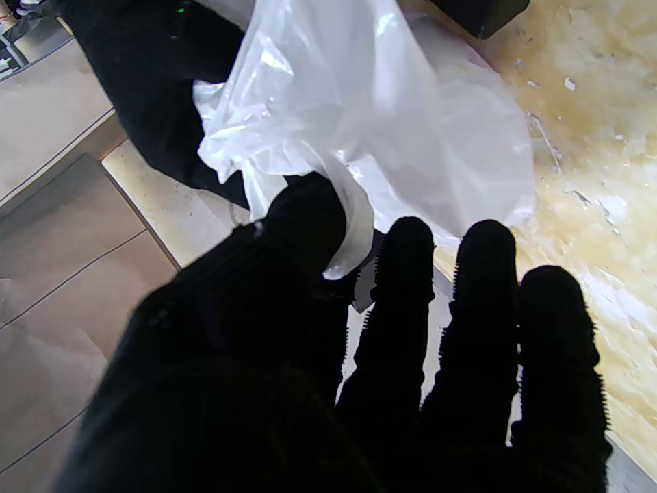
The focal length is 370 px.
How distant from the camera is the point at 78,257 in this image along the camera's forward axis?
71.5 centimetres

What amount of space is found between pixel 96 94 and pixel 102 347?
1.715 feet

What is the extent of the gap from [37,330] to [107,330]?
124 mm

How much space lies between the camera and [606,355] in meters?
0.328

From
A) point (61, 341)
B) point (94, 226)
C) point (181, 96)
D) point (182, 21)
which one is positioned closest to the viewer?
point (182, 21)

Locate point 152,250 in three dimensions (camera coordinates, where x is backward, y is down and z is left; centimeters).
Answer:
(-70.2, 0.7, 31.9)

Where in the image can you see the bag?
(356, 124)

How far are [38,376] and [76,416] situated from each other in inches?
4.04

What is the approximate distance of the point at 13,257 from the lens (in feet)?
2.412

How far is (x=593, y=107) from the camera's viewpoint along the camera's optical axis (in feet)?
0.590

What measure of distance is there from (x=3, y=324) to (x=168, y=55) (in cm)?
73.1

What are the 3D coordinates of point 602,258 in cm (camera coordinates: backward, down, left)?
(-24.7, 0.8, -19.1)

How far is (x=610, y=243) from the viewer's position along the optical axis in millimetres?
231

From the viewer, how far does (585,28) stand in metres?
0.158

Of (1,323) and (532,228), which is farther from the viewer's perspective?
(1,323)

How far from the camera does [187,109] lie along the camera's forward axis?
17.9 centimetres

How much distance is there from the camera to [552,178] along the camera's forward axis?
236mm

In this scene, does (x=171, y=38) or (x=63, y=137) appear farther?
(x=63, y=137)
